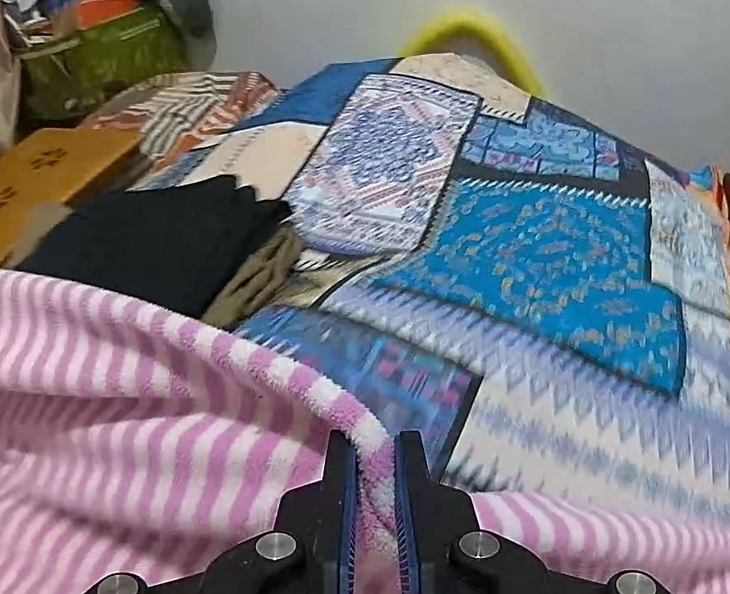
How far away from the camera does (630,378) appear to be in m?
0.332

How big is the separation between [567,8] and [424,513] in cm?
147.2

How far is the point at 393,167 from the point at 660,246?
12.46 inches

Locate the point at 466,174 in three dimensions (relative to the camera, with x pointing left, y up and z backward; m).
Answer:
(-0.119, 0.146, -0.580)

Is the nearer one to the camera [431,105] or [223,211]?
[223,211]

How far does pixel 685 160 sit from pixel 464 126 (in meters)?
1.093

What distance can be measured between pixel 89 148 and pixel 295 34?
961 millimetres

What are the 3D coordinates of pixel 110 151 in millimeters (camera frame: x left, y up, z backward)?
(442, 259, -781)

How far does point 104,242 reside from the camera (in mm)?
440

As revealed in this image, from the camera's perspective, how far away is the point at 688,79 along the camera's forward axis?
44.52 inches

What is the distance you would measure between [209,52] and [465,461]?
1.797m

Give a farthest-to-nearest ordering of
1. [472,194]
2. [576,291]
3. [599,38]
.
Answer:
[599,38] > [472,194] > [576,291]

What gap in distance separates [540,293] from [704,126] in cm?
128.8

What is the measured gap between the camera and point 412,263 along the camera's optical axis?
45.0cm

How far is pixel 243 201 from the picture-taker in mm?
481

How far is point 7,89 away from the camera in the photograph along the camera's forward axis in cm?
133.4

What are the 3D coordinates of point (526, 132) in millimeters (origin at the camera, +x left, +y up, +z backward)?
(-214, 221, -628)

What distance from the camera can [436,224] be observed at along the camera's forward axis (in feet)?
1.753

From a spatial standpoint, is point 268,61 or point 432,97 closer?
point 432,97

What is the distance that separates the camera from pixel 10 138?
1392mm

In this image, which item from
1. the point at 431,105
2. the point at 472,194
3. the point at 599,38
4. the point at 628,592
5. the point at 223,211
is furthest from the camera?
the point at 599,38

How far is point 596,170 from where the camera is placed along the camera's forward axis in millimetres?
548
